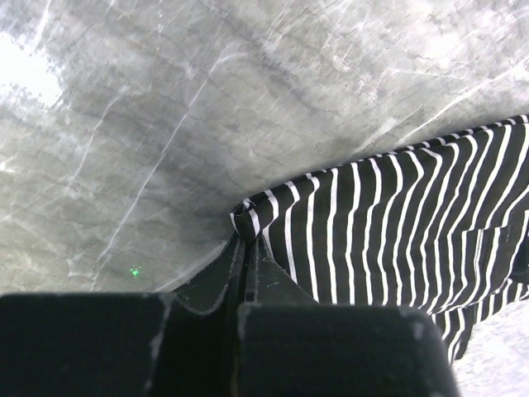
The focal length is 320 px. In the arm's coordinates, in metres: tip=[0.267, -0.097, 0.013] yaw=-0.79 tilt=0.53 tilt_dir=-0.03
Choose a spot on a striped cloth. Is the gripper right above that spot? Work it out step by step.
Striped cloth: at (417, 227)
Spot straight below the gripper: (247, 233)
Offset right in the picture ~ 0.103 m
Offset up in the picture ~ -0.017 m
Picture right, in the arm's axes = (cos(yaw), sin(yaw)) = (cos(-0.79), sin(-0.79)) = (0.704, -0.710)
Picture up, in the arm's axes = (-sin(yaw), cos(yaw)) = (0.710, 0.704)
Move = offset right * picture right + offset up * picture up = 0.103 * (0.704, -0.710) + (-0.017) * (0.710, 0.704) = (0.060, -0.085) m
Goal = tip + move = (0.267, -0.097) + (0.060, -0.085) = (0.327, -0.182) m
Distance to move = sqrt(0.060**2 + (-0.085)**2) = 0.104 m
Lined up (within 0.02 m)? 0.104 >= 0.02, so no
